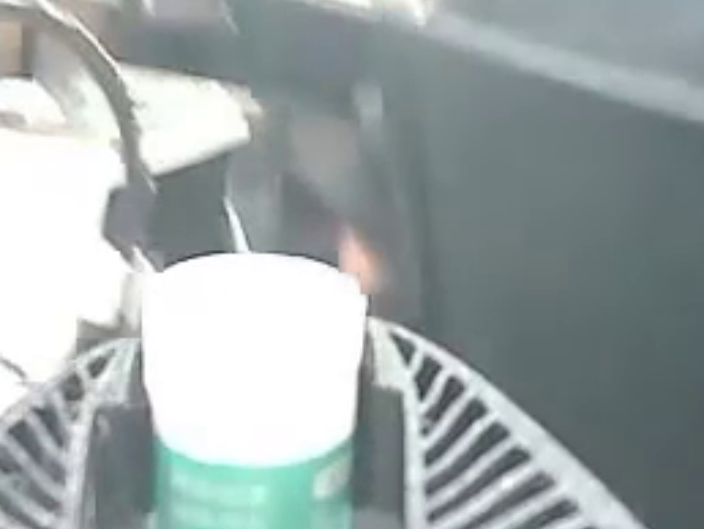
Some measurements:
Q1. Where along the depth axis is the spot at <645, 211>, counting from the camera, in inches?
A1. ~26.3 in

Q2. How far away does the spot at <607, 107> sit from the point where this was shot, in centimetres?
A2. ~66.1 cm

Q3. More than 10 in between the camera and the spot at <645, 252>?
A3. yes

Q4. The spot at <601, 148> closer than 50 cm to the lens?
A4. no

